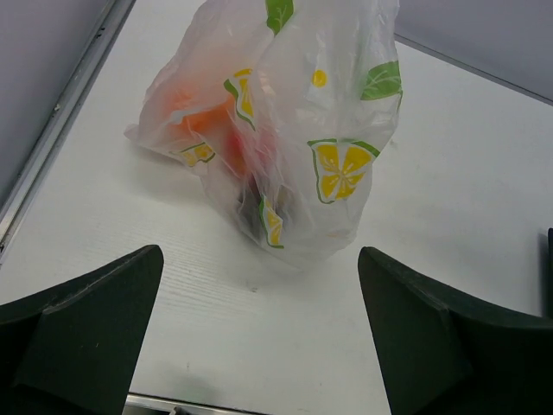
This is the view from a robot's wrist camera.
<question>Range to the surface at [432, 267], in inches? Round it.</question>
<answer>From the lens, the surface at [432, 267] is about 21 in away.</answer>
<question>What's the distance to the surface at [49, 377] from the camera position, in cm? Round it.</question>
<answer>In this image, the depth of the surface at [49, 377] is roughly 8 cm.</answer>
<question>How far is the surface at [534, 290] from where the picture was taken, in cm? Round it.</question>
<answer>The camera is separated from the surface at [534, 290] by 56 cm.</answer>
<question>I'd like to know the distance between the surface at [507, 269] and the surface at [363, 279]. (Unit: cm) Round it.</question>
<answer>The surface at [507, 269] and the surface at [363, 279] sit about 56 cm from each other.</answer>
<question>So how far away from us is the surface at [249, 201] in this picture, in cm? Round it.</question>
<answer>The surface at [249, 201] sits 44 cm from the camera.</answer>
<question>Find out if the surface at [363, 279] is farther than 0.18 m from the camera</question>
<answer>No.</answer>
